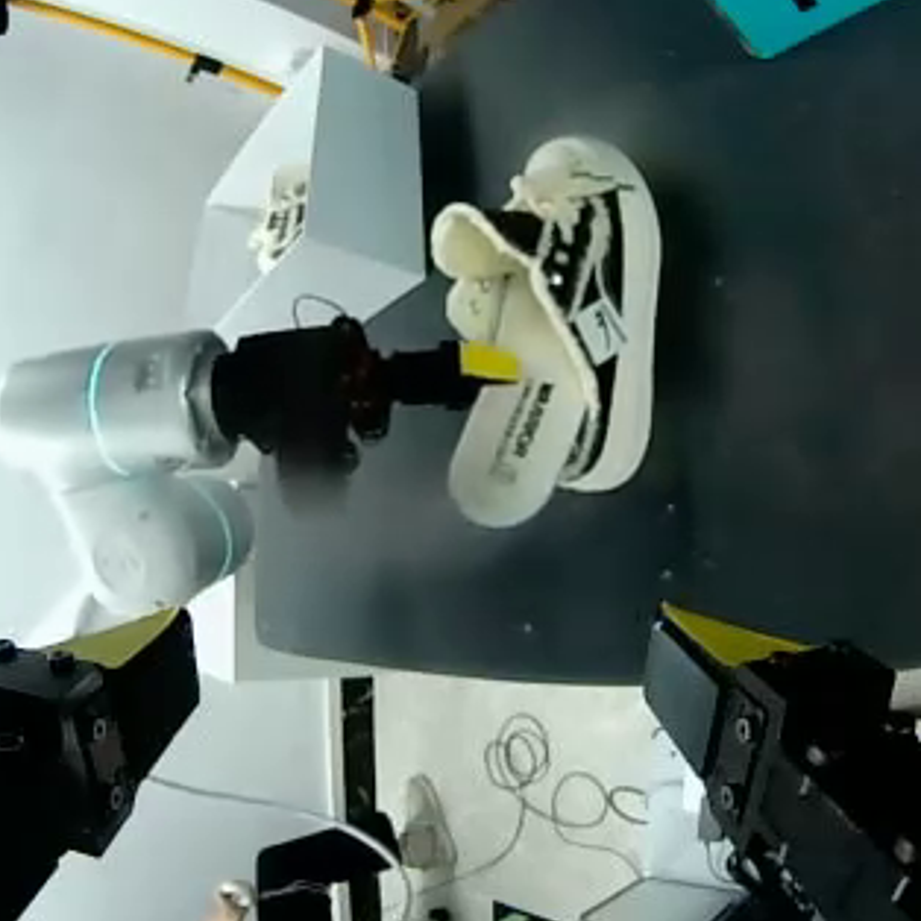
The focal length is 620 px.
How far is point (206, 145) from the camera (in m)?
1.842
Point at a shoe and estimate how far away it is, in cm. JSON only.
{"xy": [555, 271], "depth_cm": 35.4}
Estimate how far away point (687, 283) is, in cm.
37.6
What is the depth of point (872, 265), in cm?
27.3
